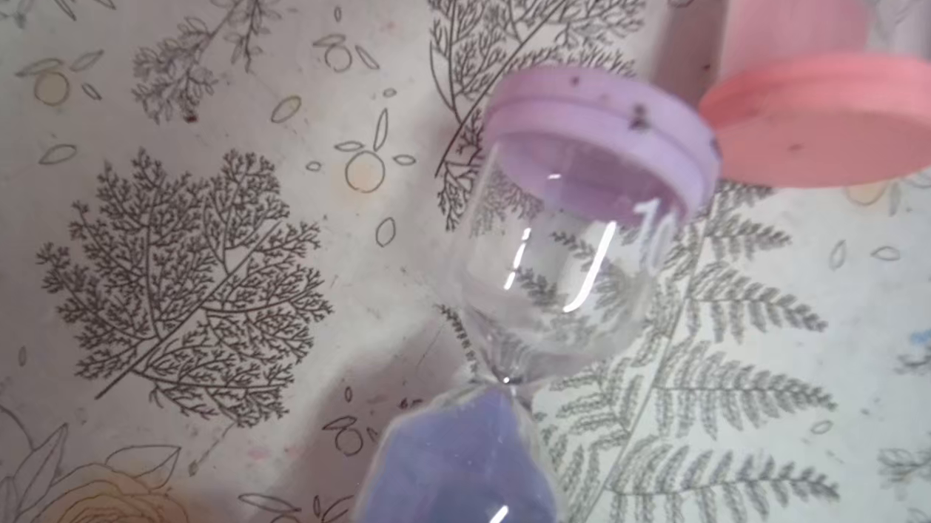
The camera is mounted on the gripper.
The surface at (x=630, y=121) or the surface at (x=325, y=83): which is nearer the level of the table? The surface at (x=325, y=83).
